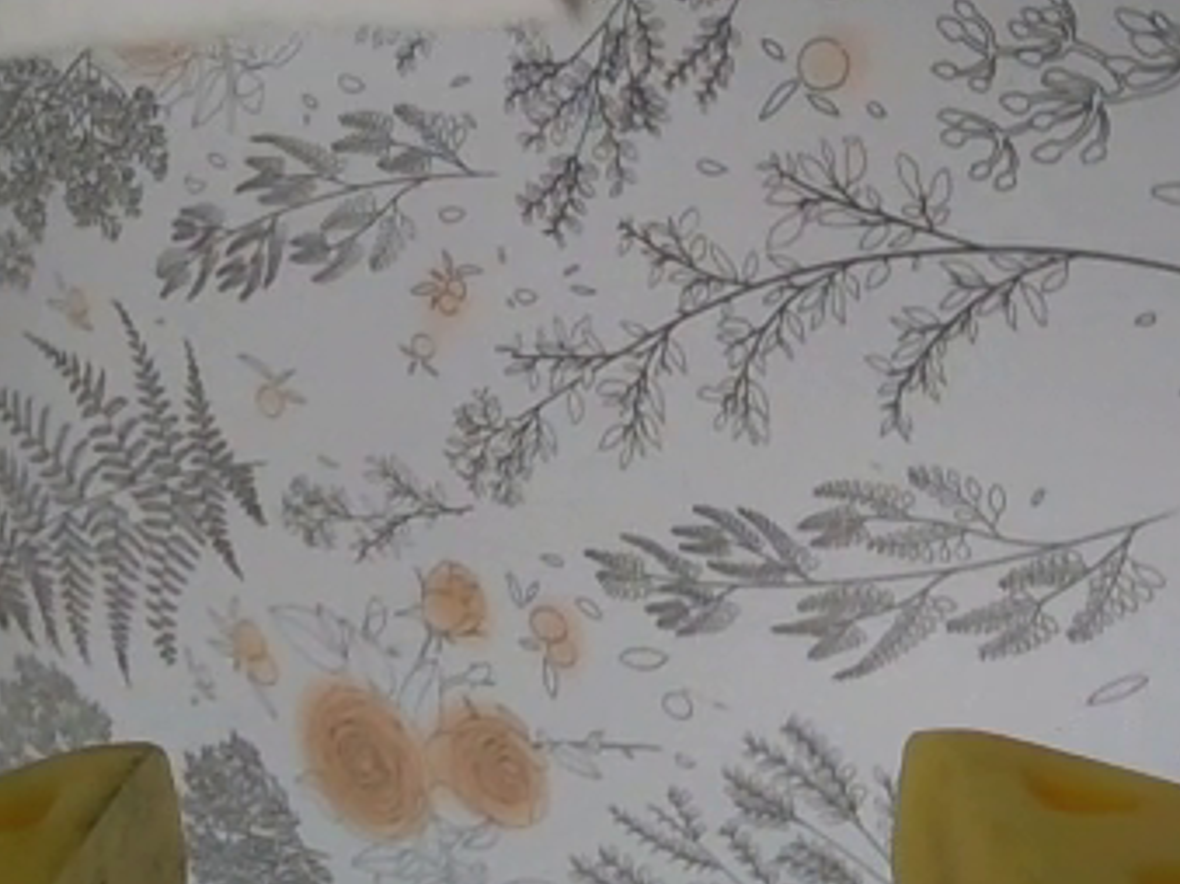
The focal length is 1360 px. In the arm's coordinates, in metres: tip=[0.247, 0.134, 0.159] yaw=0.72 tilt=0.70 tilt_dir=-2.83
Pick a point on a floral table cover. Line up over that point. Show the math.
Floral table cover: at (1025, 283)
Going straight down, the gripper lands at: (1111, 367)
Error right in the image: about -0.014 m
Error up in the image: about 0.012 m
Image right, in the arm's axes = (cos(yaw), sin(yaw)) = (cos(0.72), sin(0.72)) = (0.752, 0.659)
Image up, in the arm's axes = (-sin(yaw), cos(yaw)) = (-0.659, 0.752)
Move = error right * image right + error up * image up = -0.014 * (0.752, 0.659) + 0.012 * (-0.659, 0.752) = (-0.018, 0.000) m
Goal = tip + move = (0.247, 0.134) + (-0.018, 0.000) = (0.229, 0.134) m
Length of the move = sqrt((-0.018)^2 + 0.000^2) = 0.018 m
Already lined up (within 0.02 m)? 0.018 < 0.02, so yes
